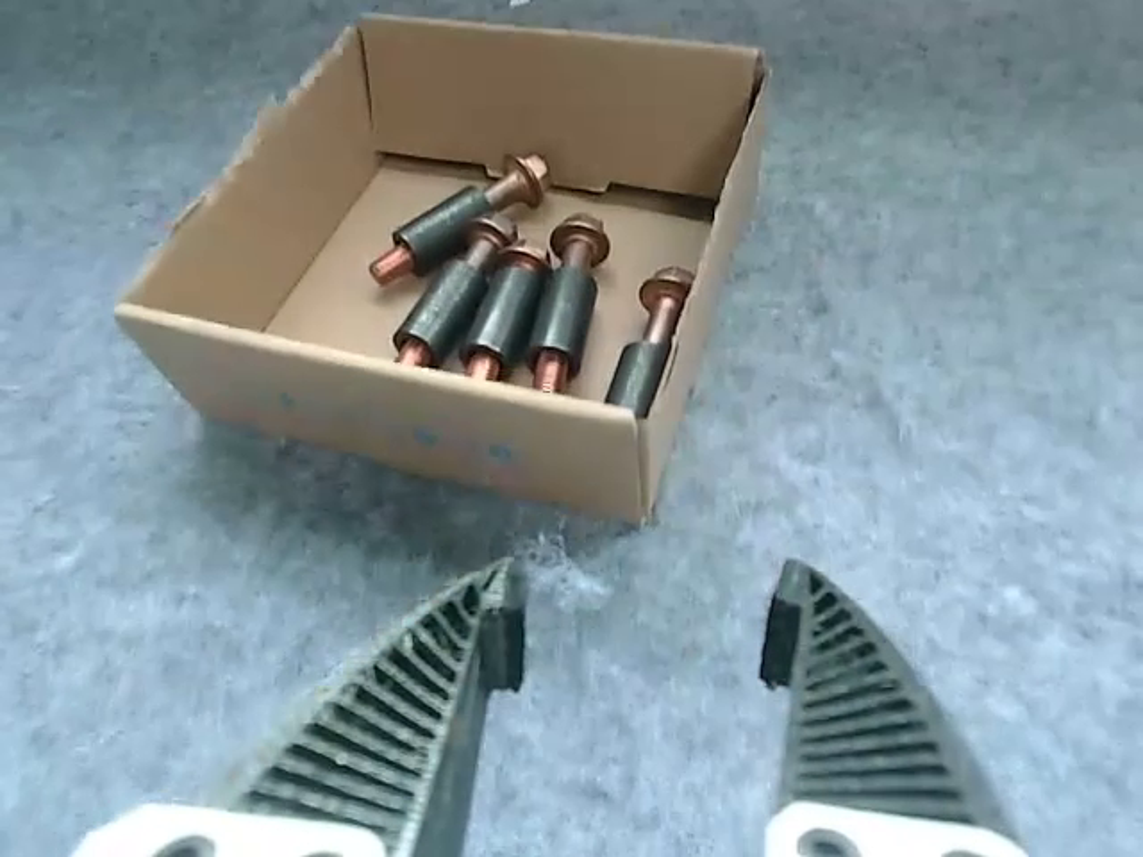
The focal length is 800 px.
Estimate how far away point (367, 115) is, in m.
0.314
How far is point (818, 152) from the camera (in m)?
0.310
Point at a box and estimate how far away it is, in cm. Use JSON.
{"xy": [259, 313], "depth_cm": 27.8}
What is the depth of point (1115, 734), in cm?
18.5
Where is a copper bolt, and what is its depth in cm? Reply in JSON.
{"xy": [665, 293], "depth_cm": 25.6}
